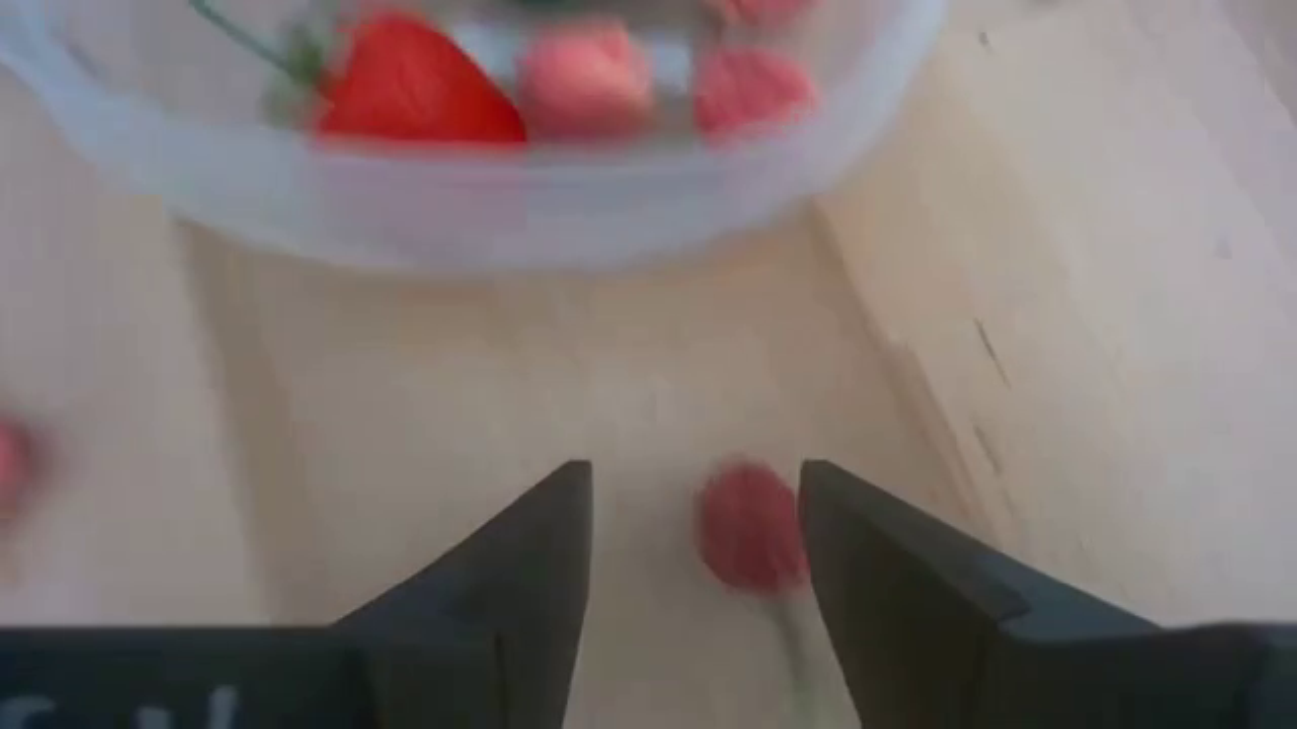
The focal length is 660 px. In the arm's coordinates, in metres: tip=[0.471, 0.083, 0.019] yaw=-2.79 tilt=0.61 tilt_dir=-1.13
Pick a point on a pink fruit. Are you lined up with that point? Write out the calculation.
Pink fruit: at (754, 90)
Going straight down, the gripper lands at: (701, 487)
Error right in the picture ≈ 0.011 m
Error up in the picture ≈ 0.076 m
Picture right, in the arm's axes = (cos(yaw), sin(yaw)) = (cos(-2.79), sin(-2.79)) = (-0.939, -0.344)
Picture up, in the arm's axes = (-sin(yaw), cos(yaw)) = (0.344, -0.939)
Move = error right × picture right + error up × picture up = 0.011 × (-0.939, -0.344) + 0.076 × (0.344, -0.939) = (0.016, -0.075) m
Goal = tip + move = (0.471, 0.083) + (0.016, -0.075) = (0.487, 0.008) m
Distance to move = √(0.016² + (-0.075)²) = 0.077 m
Lined up (within 0.02 m)? 0.077 ≥ 0.02, so no
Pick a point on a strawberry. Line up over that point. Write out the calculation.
Strawberry: at (412, 92)
Going straight down, the gripper lands at: (701, 487)
Error right in the picture ≈ -0.050 m
Error up in the picture ≈ 0.066 m
Picture right, in the arm's axes = (cos(yaw), sin(yaw)) = (cos(-2.79), sin(-2.79)) = (-0.939, -0.344)
Picture up, in the arm's axes = (-sin(yaw), cos(yaw)) = (0.344, -0.939)
Move = error right × picture right + error up × picture up = -0.050 × (-0.939, -0.344) + 0.066 × (0.344, -0.939) = (0.070, -0.045) m
Goal = tip + move = (0.471, 0.083) + (0.070, -0.045) = (0.541, 0.038) m
Distance to move = √(0.070² + (-0.045)²) = 0.083 m
Lined up before moving (within 0.02 m)? 0.083 ≥ 0.02, so no
